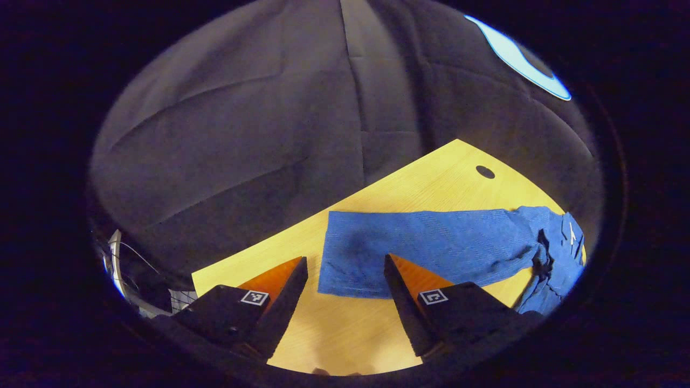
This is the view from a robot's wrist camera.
Query: Farther one, the spot at (302, 186) or the spot at (485, 144)?
Result: The spot at (302, 186).
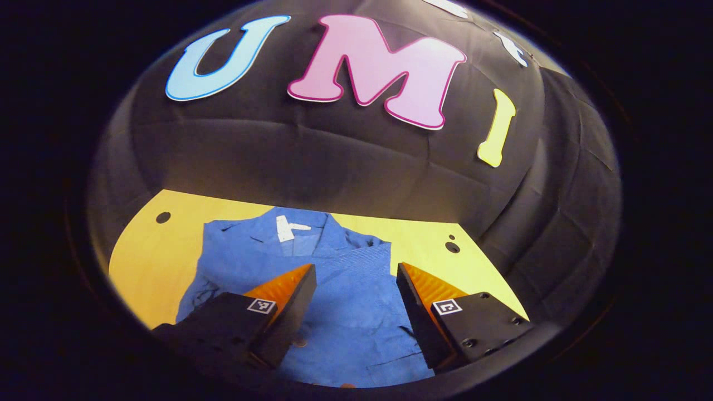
Query: Farther one, the spot at (416, 145) or the spot at (404, 106)?
Result: The spot at (416, 145).
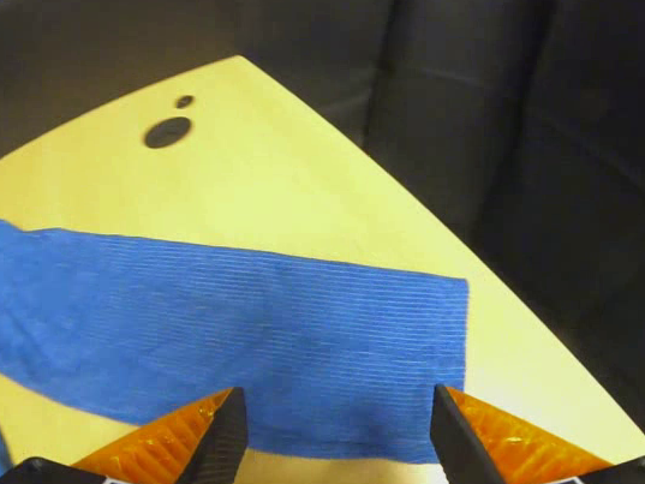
Query: Farther one, the spot at (335, 214) or the spot at (248, 380)?
Result: The spot at (335, 214).
